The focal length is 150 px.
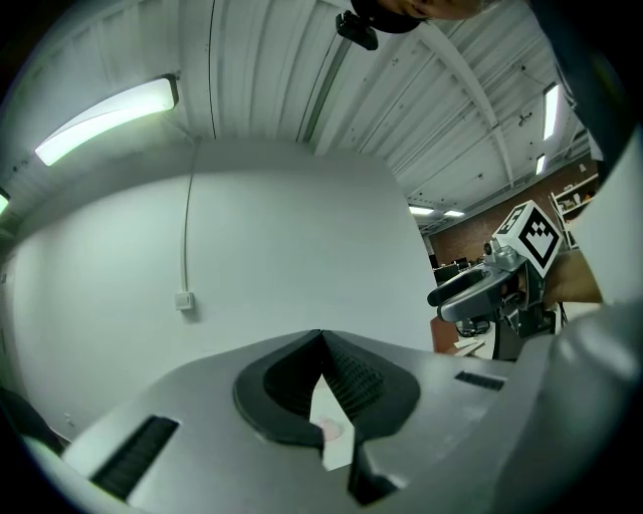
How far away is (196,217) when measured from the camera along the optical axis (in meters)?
0.767

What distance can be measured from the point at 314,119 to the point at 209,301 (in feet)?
5.316

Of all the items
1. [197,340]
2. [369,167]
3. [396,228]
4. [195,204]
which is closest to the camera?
[197,340]

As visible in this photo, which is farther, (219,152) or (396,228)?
(396,228)

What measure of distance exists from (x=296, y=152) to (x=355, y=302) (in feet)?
4.411

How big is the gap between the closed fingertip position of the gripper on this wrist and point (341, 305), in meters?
0.874

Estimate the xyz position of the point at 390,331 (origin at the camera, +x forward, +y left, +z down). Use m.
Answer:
(1.009, -0.511, 0.559)

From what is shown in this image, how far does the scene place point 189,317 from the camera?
620 mm

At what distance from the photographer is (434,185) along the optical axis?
2.499 meters

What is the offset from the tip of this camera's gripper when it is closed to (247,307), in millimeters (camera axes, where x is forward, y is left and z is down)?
(641, 407, 221)

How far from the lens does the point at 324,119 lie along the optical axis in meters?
1.029

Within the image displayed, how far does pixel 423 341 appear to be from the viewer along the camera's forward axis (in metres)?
1.100

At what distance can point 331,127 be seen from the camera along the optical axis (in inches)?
40.45

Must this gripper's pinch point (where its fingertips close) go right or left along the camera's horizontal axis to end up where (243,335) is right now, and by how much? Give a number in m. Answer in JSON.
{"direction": "left", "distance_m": 0.420}

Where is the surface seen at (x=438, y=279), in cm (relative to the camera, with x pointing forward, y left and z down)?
(297.1, -268.4, 52.1)

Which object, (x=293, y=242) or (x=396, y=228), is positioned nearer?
(x=293, y=242)

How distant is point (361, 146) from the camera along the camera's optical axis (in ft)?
4.786

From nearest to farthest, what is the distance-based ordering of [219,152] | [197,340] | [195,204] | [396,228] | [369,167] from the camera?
[197,340] → [195,204] → [219,152] → [396,228] → [369,167]

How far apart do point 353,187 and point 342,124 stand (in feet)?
2.115

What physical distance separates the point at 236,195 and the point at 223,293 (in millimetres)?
637

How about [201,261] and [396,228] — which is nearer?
[201,261]

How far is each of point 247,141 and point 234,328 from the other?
1.448 meters

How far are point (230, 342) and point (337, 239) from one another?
91.6cm

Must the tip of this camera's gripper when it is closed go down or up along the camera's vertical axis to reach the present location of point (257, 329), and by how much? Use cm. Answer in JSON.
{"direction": "down", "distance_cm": 33.8}

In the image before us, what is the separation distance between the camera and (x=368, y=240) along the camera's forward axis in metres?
1.170

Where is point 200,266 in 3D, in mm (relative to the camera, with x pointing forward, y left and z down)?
(713, 673, 53)

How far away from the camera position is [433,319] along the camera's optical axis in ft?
3.964
